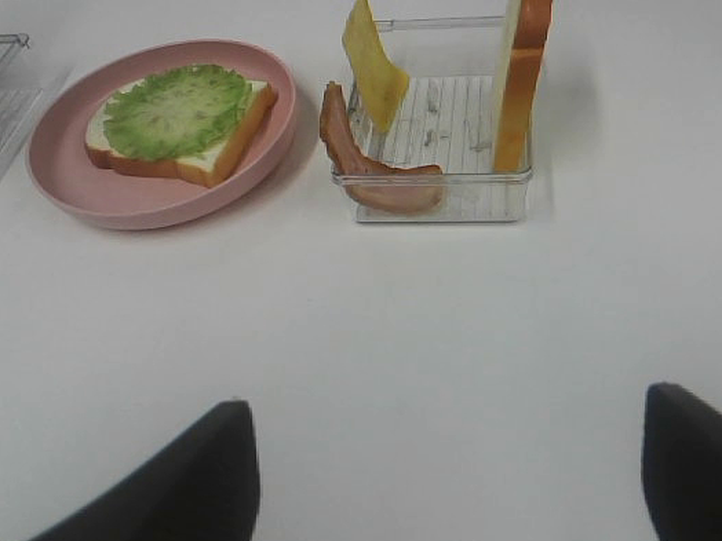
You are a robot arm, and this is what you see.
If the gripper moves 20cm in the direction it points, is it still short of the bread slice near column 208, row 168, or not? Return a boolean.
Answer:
true
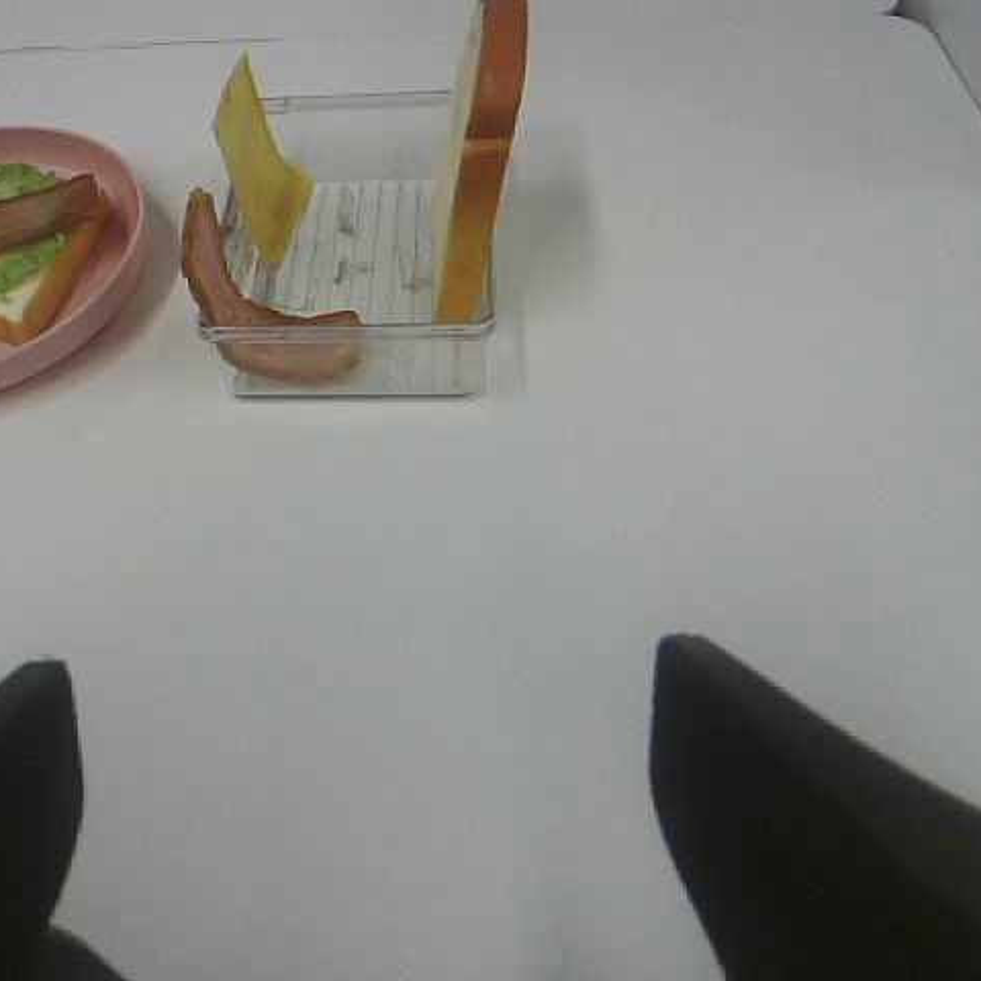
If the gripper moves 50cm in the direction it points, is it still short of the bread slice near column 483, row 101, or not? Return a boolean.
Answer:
false
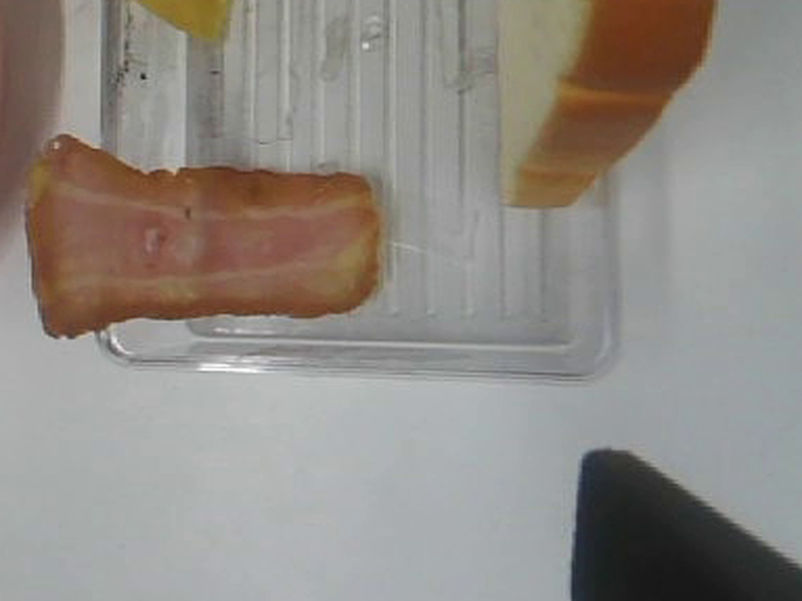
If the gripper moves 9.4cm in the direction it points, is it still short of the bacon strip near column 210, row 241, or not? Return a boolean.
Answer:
true
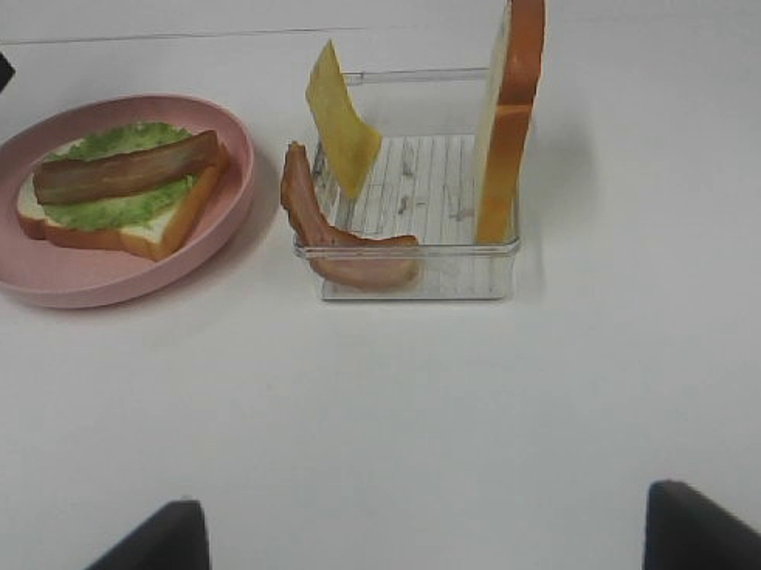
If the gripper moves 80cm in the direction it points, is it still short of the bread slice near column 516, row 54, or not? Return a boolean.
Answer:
false
